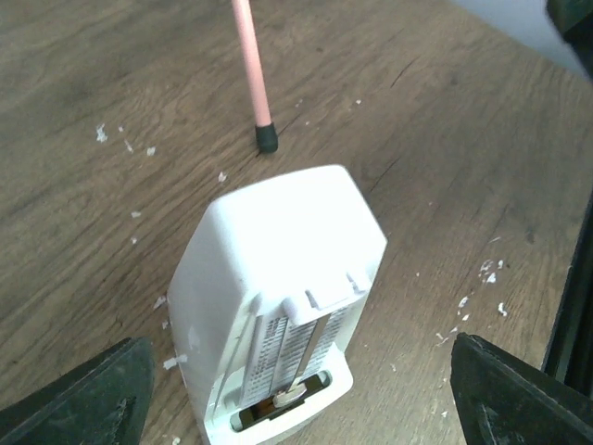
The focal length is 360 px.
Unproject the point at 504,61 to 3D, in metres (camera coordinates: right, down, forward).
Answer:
(0.275, -0.221, 0.484)

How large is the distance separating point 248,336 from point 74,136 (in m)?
0.299

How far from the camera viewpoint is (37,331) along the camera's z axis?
23.7 centimetres

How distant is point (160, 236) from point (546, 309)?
0.336 meters

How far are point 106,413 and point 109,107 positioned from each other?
32.6 centimetres

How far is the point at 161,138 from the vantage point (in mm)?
326

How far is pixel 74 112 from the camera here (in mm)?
322

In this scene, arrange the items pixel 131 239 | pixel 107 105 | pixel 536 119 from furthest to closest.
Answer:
pixel 536 119
pixel 107 105
pixel 131 239

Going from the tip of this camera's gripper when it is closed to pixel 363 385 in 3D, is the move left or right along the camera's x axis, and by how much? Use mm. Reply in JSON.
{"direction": "right", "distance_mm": 45}

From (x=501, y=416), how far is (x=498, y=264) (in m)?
0.293

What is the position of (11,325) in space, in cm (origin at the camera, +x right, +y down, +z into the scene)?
(-19.0, 6.6, 23.6)

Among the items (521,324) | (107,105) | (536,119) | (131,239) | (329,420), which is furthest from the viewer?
(536,119)

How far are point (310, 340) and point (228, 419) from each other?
9.5 cm

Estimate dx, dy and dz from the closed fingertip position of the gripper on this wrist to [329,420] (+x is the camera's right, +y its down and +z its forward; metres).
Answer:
(0.019, 0.098, 0.151)

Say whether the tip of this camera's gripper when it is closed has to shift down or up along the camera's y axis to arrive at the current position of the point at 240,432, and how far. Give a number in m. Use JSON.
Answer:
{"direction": "down", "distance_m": 0.066}

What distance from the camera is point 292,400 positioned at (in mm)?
169

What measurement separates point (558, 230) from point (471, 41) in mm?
288

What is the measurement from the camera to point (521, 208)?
36.9cm

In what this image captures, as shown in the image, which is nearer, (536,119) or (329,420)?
(329,420)

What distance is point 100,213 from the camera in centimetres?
28.3

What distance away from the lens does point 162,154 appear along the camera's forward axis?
12.54 inches

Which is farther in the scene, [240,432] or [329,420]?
[329,420]

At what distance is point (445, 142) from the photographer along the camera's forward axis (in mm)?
391

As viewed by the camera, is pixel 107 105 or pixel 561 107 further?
pixel 561 107

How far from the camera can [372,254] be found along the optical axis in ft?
0.284

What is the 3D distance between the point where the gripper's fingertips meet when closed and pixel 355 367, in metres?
0.187

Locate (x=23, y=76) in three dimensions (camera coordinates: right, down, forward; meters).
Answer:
(-0.254, -0.137, 0.329)
